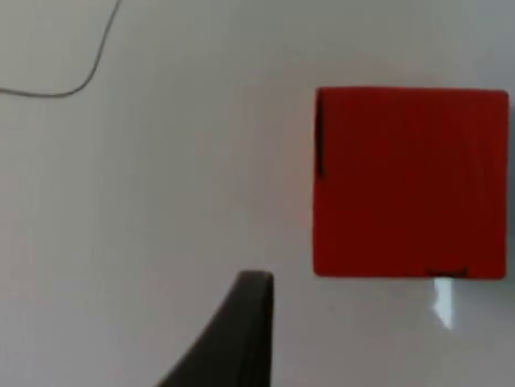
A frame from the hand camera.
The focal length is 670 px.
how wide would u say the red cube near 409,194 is My estimate is 48 millimetres.
